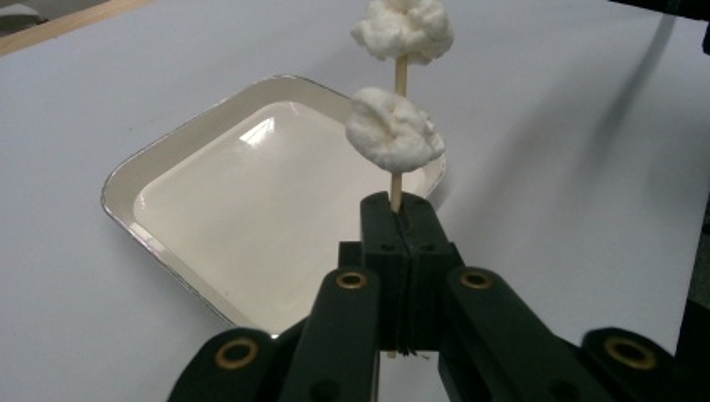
[request] What is the distance between the camera and the bare white tray at (180, 143)?
[reply] 0.223 m
[request] camera to the point at (384, 118) distance pls
[reply] 0.088 m
[request] Quick one: depth of the point at (580, 37)?
[reply] 0.337 m
[request] Figure out whether the point at (318, 79) or the point at (357, 131) is nearer the camera.
[reply] the point at (357, 131)
[request] Estimate the true distance between the bare white tray at (180, 143) and the point at (473, 84).
[reply] 0.219 m
[request] What is the true 3D distance from the point at (580, 37) to the point at (384, 118)?
[reply] 0.349 m
[request] Please tell me the depth of the point at (149, 87) as seen from the camera.
[reply] 0.282 m
